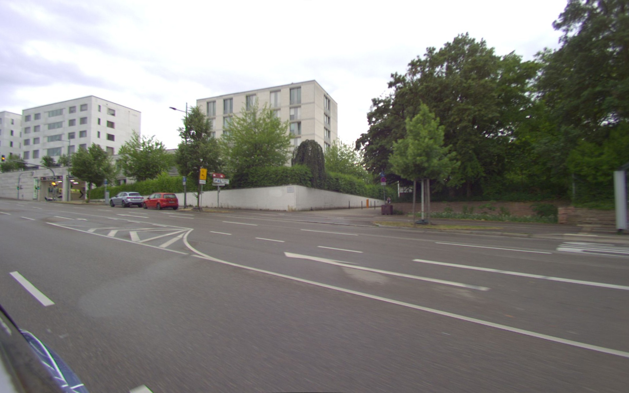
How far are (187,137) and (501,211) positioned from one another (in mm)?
24916

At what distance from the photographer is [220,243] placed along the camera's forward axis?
10.7m

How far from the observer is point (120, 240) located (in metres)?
11.4

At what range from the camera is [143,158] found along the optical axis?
158 feet

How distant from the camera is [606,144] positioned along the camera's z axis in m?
16.4

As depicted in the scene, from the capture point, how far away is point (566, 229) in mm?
14483

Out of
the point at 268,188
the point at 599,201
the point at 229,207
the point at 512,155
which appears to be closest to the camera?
the point at 599,201

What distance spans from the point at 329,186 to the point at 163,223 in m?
20.9

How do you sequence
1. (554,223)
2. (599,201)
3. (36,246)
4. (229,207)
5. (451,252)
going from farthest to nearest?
(229,207) → (554,223) → (599,201) → (36,246) → (451,252)

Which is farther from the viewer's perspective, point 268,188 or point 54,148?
point 54,148

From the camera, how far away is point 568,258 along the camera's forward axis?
7963 millimetres

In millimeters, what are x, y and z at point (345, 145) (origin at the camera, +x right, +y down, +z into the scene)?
(5755, -7847, 53213)

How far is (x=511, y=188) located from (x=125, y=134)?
82.5 meters

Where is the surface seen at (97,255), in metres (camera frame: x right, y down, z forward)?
(-5.64, 1.55, 8.67)

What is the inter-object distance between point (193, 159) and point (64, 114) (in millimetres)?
68904

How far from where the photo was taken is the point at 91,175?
42.4 m

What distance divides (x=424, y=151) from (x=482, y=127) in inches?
434

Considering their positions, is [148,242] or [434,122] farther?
[434,122]

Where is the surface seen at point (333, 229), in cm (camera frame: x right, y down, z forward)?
(118, 161, 1598)

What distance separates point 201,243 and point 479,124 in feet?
75.9

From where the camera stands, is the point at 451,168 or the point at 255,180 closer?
the point at 451,168

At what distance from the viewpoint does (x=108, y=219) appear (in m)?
20.8

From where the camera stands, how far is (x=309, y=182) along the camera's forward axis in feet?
104
